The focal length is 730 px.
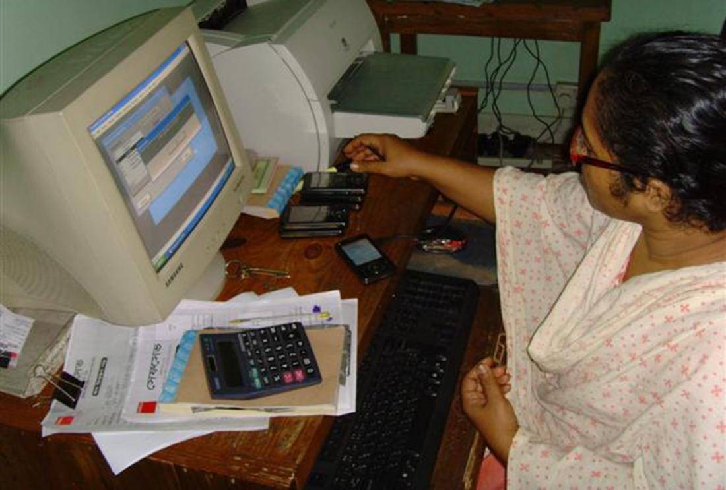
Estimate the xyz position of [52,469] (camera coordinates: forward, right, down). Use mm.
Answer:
(1054, -448, 324)

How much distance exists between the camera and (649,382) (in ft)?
3.07

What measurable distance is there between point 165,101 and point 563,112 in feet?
6.56

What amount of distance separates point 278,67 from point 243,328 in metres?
0.51

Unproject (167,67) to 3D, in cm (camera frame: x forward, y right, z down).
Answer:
(102, -27, -25)

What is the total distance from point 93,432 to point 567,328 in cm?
68

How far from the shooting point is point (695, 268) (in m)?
0.92

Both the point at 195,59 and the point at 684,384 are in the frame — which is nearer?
the point at 684,384

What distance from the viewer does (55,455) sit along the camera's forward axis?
1.02 meters

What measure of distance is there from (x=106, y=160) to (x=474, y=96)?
105cm

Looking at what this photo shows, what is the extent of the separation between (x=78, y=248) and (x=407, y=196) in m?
0.64

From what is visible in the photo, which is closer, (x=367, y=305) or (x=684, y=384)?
(x=684, y=384)

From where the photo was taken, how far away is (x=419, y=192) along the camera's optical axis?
1.40 m

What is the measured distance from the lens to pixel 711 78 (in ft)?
2.59

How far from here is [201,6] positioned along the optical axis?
149cm

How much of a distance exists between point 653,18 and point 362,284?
5.67 feet

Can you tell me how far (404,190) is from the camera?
1.40 m

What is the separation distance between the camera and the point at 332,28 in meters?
1.48

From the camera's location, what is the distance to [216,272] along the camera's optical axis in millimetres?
1195

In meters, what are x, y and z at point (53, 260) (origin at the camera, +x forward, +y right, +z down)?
(0.99, -0.42, 0.02)

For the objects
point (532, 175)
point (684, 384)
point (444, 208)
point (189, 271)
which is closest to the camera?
point (684, 384)

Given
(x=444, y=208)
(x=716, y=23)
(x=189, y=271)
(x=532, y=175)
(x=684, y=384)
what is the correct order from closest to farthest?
(x=684, y=384) → (x=189, y=271) → (x=532, y=175) → (x=444, y=208) → (x=716, y=23)
